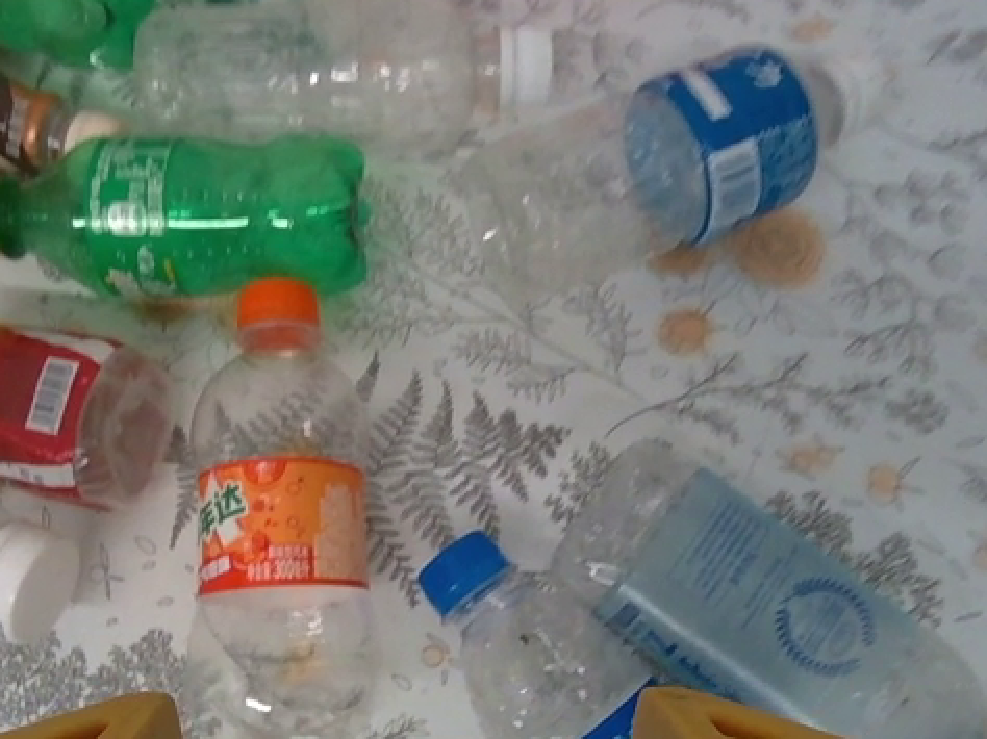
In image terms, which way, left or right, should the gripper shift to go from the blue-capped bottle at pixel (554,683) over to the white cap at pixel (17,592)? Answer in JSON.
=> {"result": "left"}
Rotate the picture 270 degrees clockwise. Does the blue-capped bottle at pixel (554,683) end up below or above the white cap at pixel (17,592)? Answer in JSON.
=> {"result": "above"}
